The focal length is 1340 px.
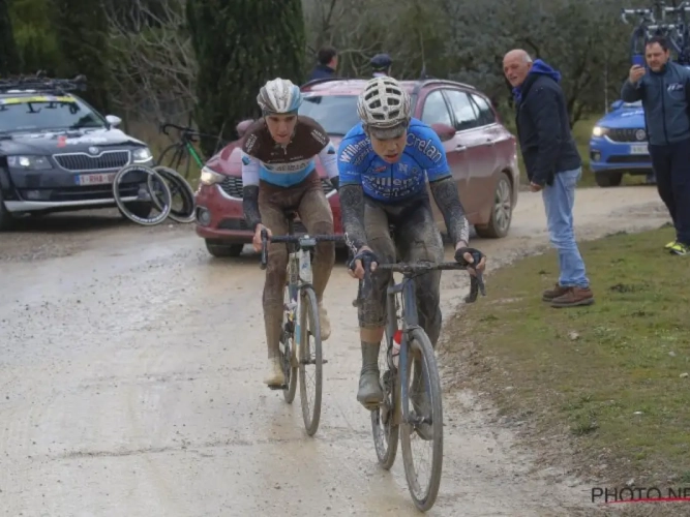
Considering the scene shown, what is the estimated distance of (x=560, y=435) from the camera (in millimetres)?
7130

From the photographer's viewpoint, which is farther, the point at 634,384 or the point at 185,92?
the point at 185,92

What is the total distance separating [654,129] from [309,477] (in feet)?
23.0

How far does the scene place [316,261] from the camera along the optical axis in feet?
27.9

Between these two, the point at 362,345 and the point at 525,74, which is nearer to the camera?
the point at 362,345

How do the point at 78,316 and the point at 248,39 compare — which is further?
the point at 248,39

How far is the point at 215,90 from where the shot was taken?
22279 millimetres

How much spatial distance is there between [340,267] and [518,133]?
3.65m

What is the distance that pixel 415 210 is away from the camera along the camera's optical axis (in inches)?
271

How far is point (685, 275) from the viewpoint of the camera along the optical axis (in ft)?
38.0

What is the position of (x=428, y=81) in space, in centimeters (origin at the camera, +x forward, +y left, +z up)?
(1525, -95, 202)

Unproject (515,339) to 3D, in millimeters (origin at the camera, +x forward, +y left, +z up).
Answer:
(9532, -1216, -579)

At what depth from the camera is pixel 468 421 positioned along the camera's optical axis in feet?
25.6

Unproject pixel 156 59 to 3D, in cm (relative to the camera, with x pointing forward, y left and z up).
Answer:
(2963, 416, 440)

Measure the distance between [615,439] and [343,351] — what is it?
11.5ft

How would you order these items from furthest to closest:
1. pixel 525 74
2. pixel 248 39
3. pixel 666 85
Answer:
pixel 248 39
pixel 666 85
pixel 525 74

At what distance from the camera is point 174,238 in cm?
1661

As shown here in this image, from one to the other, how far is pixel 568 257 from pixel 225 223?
4.50m

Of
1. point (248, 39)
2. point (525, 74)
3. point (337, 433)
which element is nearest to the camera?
point (337, 433)

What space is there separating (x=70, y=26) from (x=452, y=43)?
30.0ft

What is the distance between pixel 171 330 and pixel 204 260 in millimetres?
3742

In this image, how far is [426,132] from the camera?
22.0 feet

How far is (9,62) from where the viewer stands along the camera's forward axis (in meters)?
27.1
